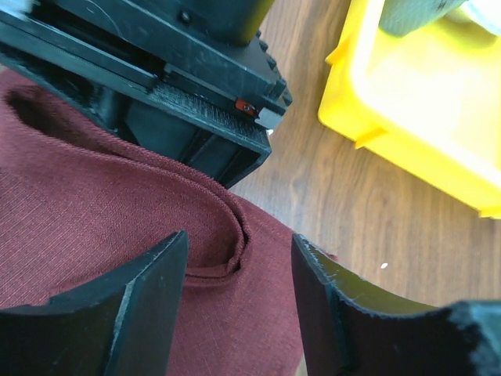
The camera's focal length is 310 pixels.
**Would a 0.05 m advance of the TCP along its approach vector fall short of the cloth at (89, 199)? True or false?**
False.

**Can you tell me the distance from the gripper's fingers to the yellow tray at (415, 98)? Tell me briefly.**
The yellow tray at (415, 98) is 0.246 m away.

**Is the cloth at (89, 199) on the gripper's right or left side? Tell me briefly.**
I'd say left.

